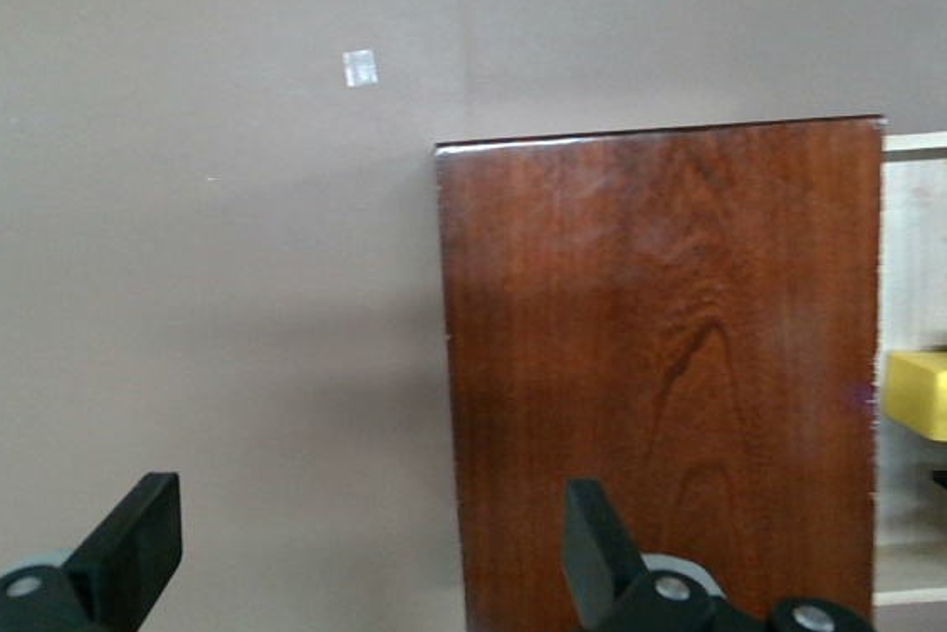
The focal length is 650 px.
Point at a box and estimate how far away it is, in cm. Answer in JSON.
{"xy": [922, 395], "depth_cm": 43.9}
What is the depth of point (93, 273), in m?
0.596
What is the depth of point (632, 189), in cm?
37.2
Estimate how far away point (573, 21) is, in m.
0.562
